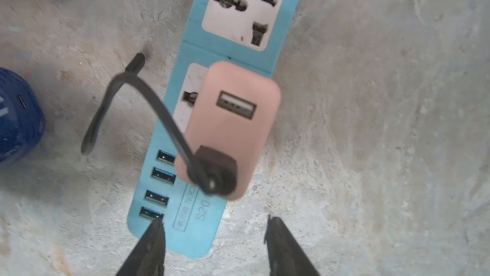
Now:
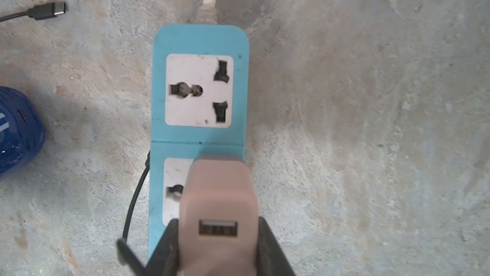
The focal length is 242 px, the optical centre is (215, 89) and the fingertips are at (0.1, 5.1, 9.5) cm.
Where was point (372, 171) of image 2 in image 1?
[389, 173]
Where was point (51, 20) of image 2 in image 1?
out of view
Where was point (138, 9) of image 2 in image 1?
out of view
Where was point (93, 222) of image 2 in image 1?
[93, 224]
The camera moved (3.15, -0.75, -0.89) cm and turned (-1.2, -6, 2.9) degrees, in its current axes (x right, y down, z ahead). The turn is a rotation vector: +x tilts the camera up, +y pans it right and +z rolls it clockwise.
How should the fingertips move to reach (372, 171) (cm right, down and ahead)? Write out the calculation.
In image 1: (389, 173)
Lens distortion: small
With the camera's turn undone = (389, 173) rotated by (1.2, 6, -2.9) degrees = (434, 164)
Shift in x = 434 - 372 = 62 px
Pixels from centre = 434 - 215 = 219 px
Depth = (focal length × move right - pixels from centre × move ahead) / shift = (242 × 3.15 - 219 × (-0.89)) / 62 = (762.3 - (-194.91)) / 62 = 957.21 / 62 = 15.4 cm
Right of the camera ≈ 10.0 cm
Down from the camera ≈ 4.8 cm
From the fingertips = (right, down, depth) - fingertips = (10.0, 4.8, 15.4) - (0.1, 5.1, 9.5) = (9.9, -0.3, 5.9) cm
Between the fingers? no
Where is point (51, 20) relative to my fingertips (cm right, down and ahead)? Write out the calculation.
In image 1: out of view, so can't triangulate
Depth ≈ 16.9 cm
Right of the camera ≈ -11.4 cm
Down from the camera ≈ -4.5 cm
From the fingertips = (right, down, depth) - fingertips = (-11.4, -4.5, 16.9) - (0.1, 5.1, 9.5) = (-11.5, -9.6, 7.4) cm
Between the fingers? no
